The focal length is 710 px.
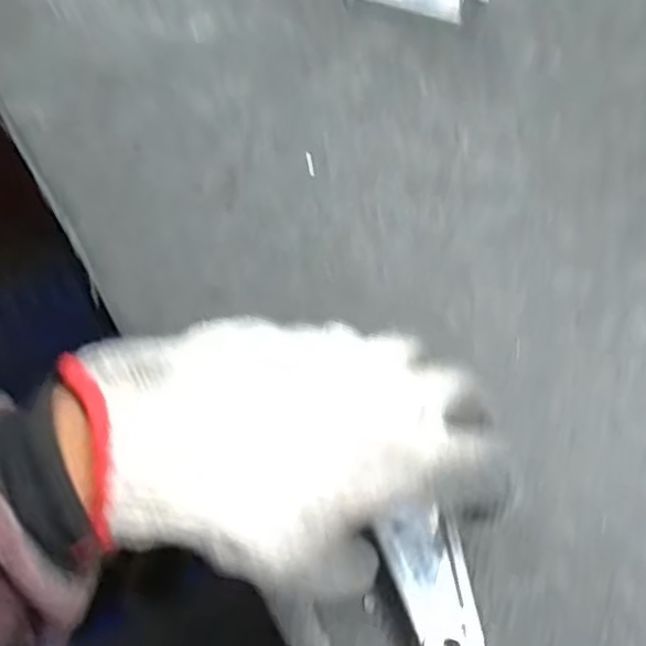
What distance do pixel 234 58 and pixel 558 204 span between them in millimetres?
219

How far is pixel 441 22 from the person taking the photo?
454 millimetres

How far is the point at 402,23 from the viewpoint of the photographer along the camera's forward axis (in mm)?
453

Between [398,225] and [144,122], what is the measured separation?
16.6 cm

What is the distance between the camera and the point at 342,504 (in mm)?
251

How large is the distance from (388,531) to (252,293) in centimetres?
13.9

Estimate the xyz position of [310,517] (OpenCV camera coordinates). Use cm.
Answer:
(-0.5, 6.6, 24.7)

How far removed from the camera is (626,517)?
0.353 meters

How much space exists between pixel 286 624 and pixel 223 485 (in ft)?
0.402

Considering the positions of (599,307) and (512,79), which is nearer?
(599,307)

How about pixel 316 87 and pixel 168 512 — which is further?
pixel 316 87

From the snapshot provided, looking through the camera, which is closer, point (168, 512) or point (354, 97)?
point (168, 512)

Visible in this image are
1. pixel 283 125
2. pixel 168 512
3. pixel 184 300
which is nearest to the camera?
pixel 168 512

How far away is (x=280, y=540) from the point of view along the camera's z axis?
246mm

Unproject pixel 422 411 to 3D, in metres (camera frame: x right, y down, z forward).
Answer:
(0.039, 0.034, 0.284)

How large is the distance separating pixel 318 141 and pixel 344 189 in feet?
0.117

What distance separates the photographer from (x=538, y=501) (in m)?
0.352

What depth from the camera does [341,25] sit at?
44.8cm

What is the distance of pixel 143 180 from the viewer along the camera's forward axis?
1.337 feet

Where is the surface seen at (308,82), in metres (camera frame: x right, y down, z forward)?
(-0.010, -0.152, 0.433)

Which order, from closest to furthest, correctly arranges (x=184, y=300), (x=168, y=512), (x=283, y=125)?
(x=168, y=512)
(x=184, y=300)
(x=283, y=125)

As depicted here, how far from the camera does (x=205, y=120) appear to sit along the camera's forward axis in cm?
42.1

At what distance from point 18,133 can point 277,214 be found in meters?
0.163
